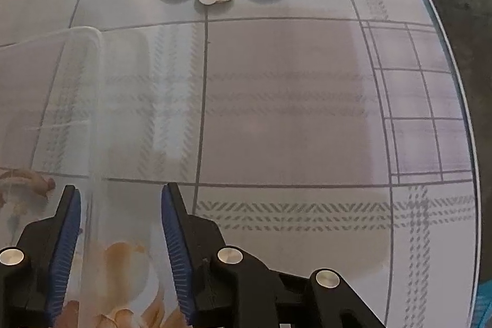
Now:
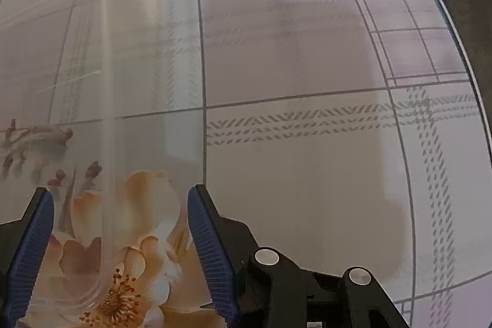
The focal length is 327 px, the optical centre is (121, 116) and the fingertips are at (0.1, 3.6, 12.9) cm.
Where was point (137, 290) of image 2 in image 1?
out of view
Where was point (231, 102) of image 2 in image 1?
[224, 182]
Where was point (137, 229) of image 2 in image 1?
[112, 299]
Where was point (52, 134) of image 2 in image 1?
[32, 182]
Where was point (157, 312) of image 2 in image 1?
out of view
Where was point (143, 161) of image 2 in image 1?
[124, 231]
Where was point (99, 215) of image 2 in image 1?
[77, 278]
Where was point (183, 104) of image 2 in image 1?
[173, 176]
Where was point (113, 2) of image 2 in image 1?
[111, 40]
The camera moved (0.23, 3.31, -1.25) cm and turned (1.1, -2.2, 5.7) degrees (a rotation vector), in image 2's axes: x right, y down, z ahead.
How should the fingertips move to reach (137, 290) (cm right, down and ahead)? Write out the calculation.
Match in image 1: out of view, so can't triangulate
Estimated depth ≈ 12.7 cm
Right of the camera ≈ 0.7 cm
Down from the camera ≈ 7.5 cm
Offset = (right, down, depth) - fingertips = (0.7, 7.5, 12.7) - (0.1, 3.6, 12.9) = (0.6, 3.9, -0.2) cm
If I closed now, would that point be between the fingertips? no
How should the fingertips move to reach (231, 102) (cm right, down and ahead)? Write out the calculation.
Match in image 1: (224, 182)
Lens distortion: small
With the camera's turn undone = (224, 182) rotated by (-1.1, 2.2, -5.7) degrees = (245, 178)
Parallax in y = 178 - 102 = 76 px
Pixels from centre = 178 - 116 = 62 px
Depth = (focal length × move down - pixels from centre × move ahead) / parallax = (327 × 3.31 - 62 × (-1.25)) / 76 = (1082.37 - (-77.5)) / 76 = 1159.87 / 76 = 15.3 cm
Right of the camera ≈ 5.4 cm
Down from the camera ≈ -0.7 cm
Offset = (right, down, depth) - fingertips = (5.4, -0.7, 15.3) - (0.1, 3.6, 12.9) = (5.3, -4.3, 2.4) cm
If I closed now, would that point be between the fingertips? no
